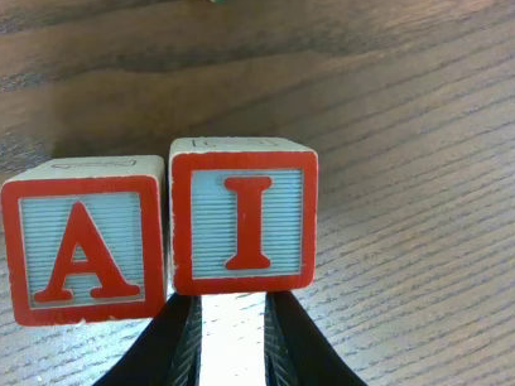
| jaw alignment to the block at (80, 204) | Left 28 mm and up 30 mm. |
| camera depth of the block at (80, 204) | 78 mm. |
